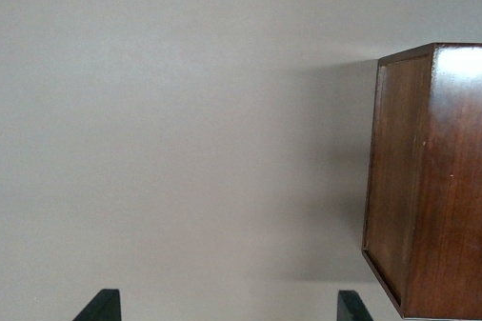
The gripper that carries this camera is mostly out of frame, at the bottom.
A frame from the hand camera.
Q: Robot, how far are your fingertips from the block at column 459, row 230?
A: about 15.3 inches
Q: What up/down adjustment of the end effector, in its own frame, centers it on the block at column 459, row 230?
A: down: 1.4 inches
